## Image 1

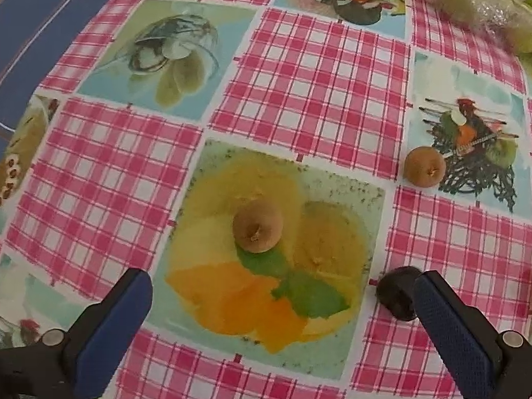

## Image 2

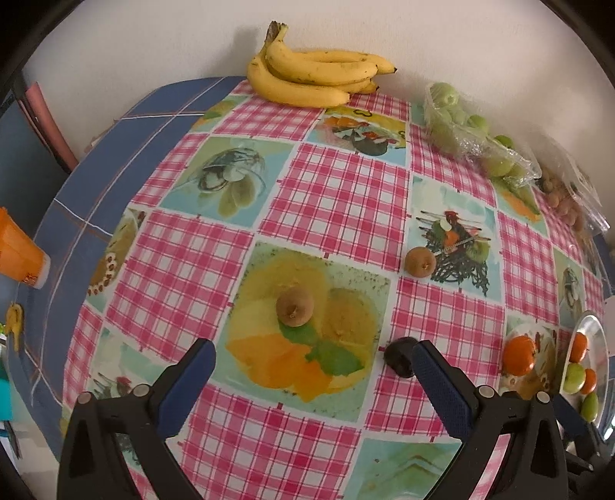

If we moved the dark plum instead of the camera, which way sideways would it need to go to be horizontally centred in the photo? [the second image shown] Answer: left
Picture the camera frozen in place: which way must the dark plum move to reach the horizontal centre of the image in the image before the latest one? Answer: left
